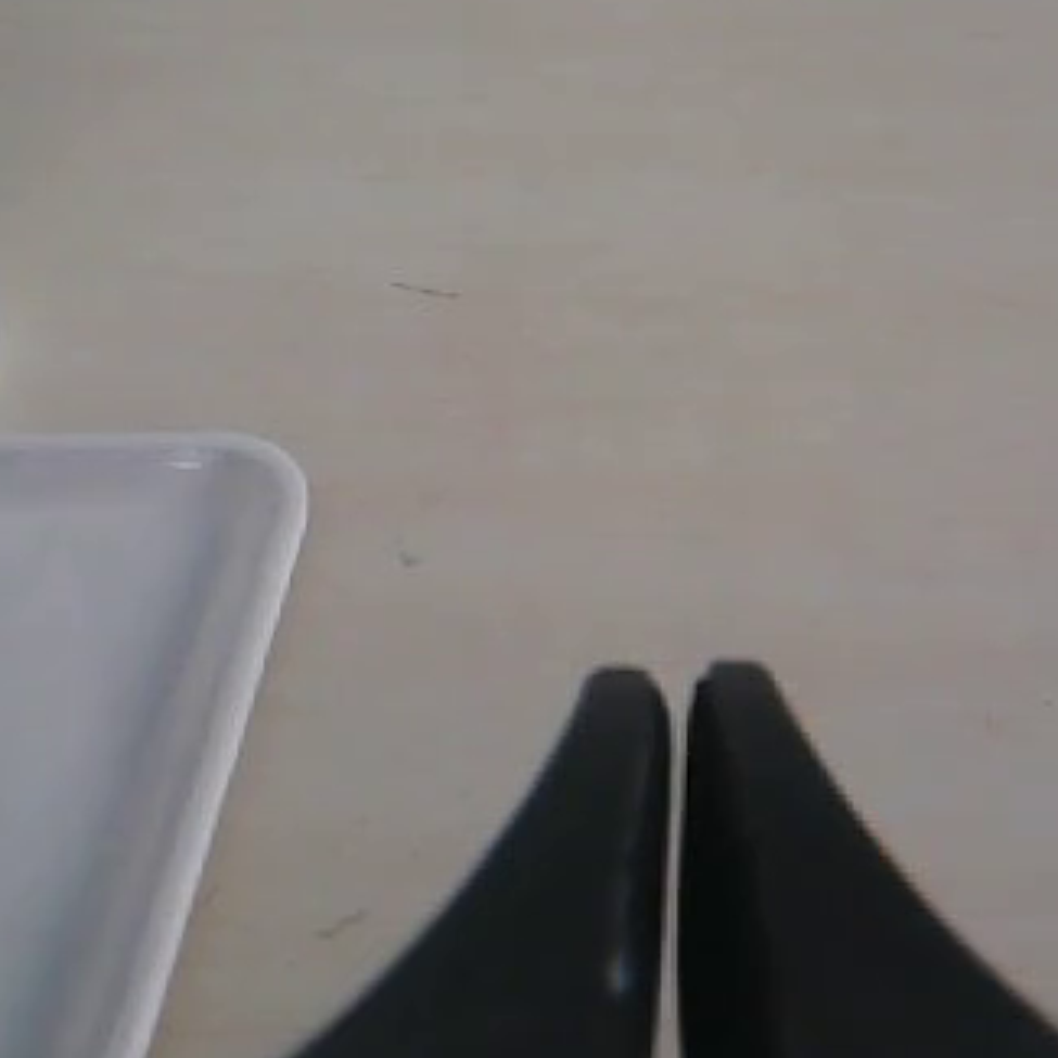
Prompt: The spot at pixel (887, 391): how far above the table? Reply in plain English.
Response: Measured up from the table, the spot at pixel (887, 391) is at 0.0 cm.

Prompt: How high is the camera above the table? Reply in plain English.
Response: The camera is 26.6 cm above the table.

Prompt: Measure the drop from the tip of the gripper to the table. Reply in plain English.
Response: The fingertips are 16.9 cm off the table.

